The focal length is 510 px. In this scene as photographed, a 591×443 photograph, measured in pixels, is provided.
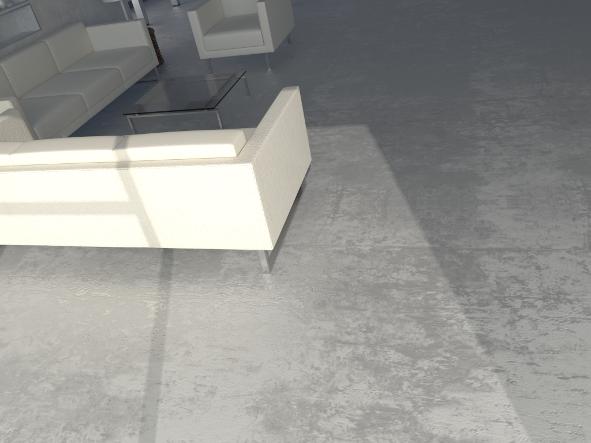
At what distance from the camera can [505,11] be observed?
494cm

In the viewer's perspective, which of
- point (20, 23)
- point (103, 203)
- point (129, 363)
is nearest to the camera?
point (129, 363)

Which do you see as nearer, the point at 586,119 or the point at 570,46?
the point at 586,119

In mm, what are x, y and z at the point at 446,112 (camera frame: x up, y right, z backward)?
(721, 1001, -3394)

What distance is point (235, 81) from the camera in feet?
13.4

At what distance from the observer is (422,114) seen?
344 centimetres

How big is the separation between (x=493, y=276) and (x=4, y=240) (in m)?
2.40

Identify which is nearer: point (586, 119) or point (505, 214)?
point (505, 214)

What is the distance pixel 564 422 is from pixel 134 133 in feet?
11.5

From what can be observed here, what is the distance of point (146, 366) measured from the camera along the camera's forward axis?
203 cm

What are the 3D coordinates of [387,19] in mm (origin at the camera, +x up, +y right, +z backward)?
(2147, 977, -5432)

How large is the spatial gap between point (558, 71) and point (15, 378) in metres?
3.77

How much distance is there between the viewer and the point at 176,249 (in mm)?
2653

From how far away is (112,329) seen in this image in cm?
224

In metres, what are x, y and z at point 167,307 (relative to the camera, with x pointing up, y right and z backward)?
(-0.39, -0.57, -2.30)

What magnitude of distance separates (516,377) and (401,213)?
3.42 ft

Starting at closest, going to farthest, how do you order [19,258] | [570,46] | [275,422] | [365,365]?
[275,422] → [365,365] → [19,258] → [570,46]

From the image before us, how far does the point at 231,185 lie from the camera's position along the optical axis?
2085mm

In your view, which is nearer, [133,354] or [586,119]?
[133,354]

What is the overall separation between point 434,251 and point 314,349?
0.74 m

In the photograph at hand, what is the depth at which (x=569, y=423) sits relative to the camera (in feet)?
5.08

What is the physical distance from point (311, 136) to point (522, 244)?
1.65m

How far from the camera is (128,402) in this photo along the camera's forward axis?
1.90 m
